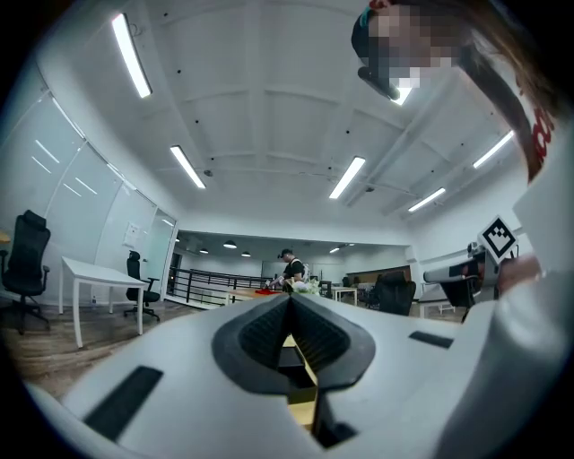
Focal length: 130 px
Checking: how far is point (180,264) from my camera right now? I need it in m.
Point (180,264) sits about 4.567m away.
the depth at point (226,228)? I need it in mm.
Estimated at 3536mm.
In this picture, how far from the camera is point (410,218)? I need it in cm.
I'd say 429.5cm.
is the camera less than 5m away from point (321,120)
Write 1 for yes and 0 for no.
1
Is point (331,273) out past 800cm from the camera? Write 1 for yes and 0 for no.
0
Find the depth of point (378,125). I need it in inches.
Looks like 74.3in.
